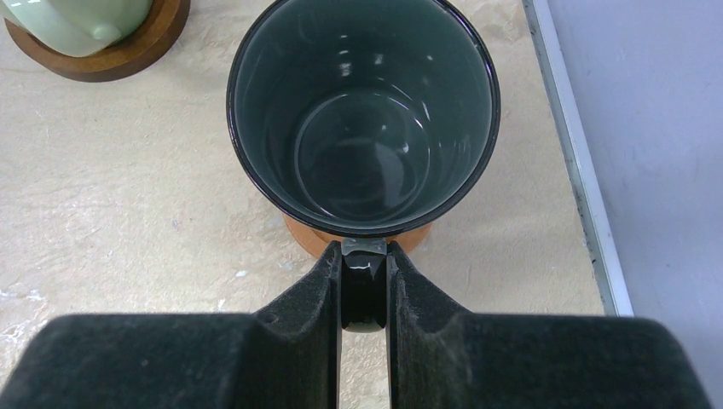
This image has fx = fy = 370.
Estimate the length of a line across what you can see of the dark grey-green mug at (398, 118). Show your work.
Real size ≈ 8.9 cm
Edge pixels: (228, 118), (499, 118)
Size in the image = 499 - 228 = 271 px
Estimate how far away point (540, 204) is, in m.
0.215
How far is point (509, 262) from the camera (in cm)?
20.9
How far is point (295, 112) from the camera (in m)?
0.159
